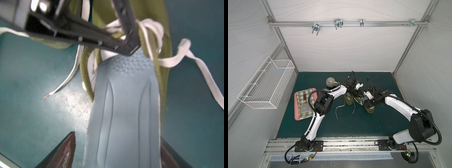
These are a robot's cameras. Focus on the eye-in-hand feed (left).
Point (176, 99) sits 6.7 inches from the camera.
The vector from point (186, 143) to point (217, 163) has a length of 2.4 inches.
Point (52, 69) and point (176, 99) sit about 9.3 inches from each other.
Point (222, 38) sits 6.2 inches from the camera.
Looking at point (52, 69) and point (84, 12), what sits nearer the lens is point (84, 12).
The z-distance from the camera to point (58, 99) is 7.6 inches.
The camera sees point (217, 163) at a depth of 6.8 inches.
